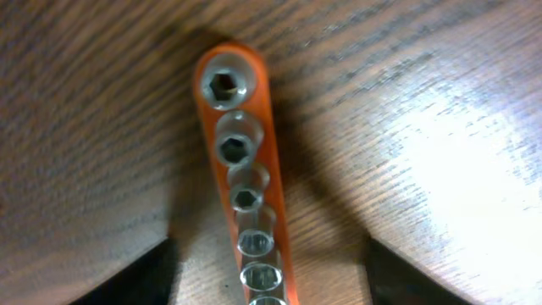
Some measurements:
| pixel (72, 268) camera range (millimetres) | 102 |
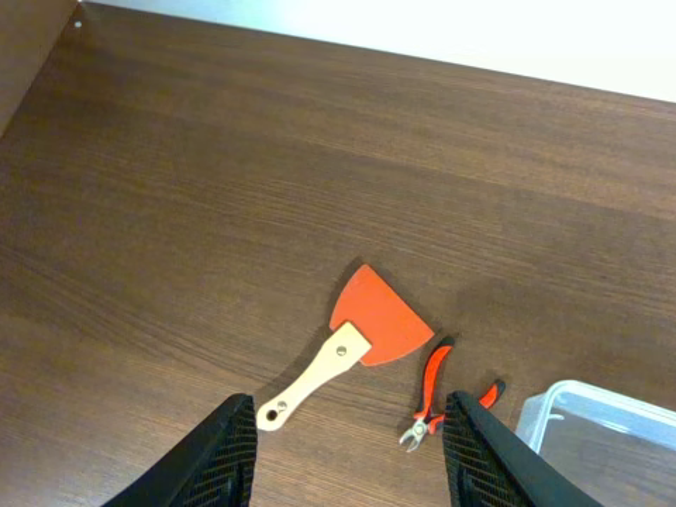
| pixel (130, 28) camera range (millimetres) | 623 |
